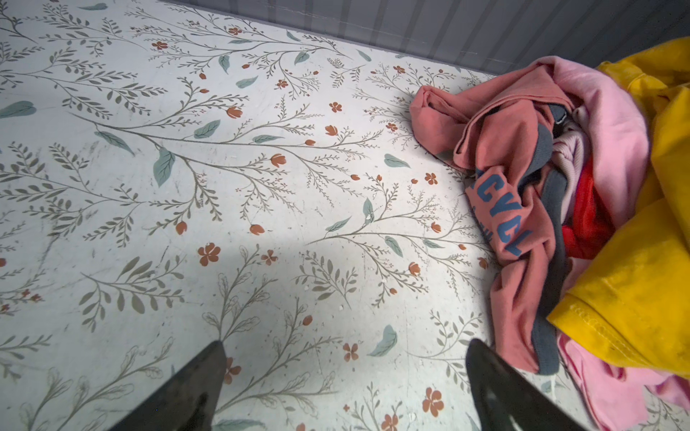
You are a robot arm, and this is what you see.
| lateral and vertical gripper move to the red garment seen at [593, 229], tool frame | Right by 23 cm, then down by 2 cm. |
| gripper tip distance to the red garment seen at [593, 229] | 26 cm. |
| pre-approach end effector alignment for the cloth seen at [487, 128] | Right by 14 cm, then up by 5 cm. |
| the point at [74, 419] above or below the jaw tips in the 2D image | Below. |
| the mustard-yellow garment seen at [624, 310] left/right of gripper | Right. |
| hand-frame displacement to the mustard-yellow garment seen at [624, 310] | Right by 19 cm, then down by 4 cm, then forward by 5 cm. |
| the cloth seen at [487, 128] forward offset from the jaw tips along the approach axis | 19 cm. |
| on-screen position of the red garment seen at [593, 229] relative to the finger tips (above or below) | Above. |
